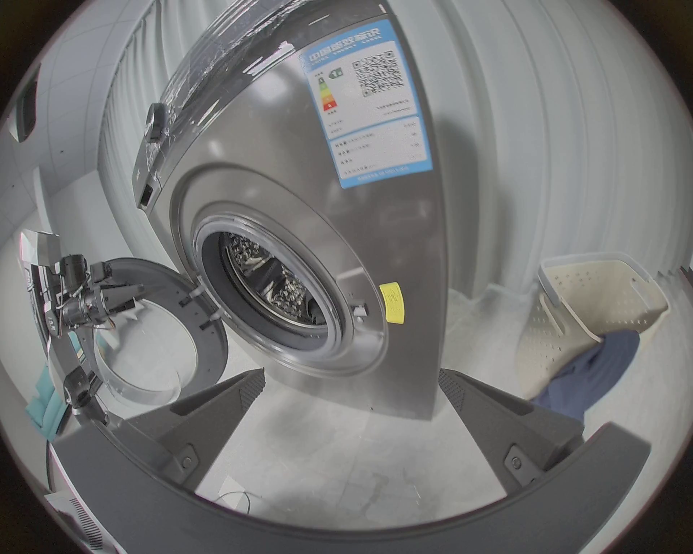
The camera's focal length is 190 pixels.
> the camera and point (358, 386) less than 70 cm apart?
yep
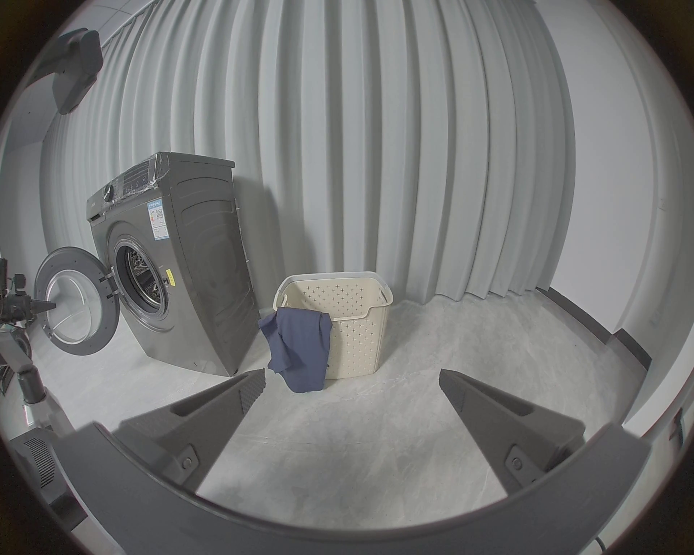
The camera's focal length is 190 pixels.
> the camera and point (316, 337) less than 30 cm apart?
nope
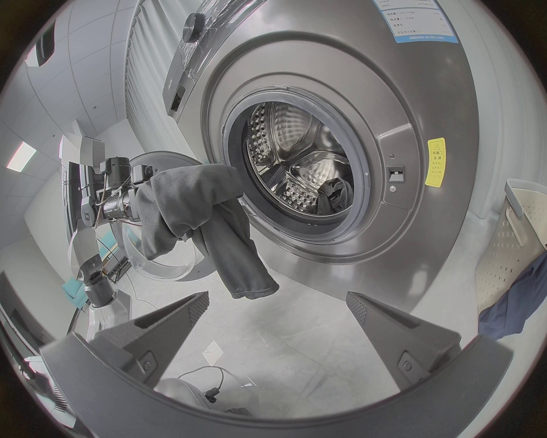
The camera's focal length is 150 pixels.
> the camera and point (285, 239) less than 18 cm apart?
nope
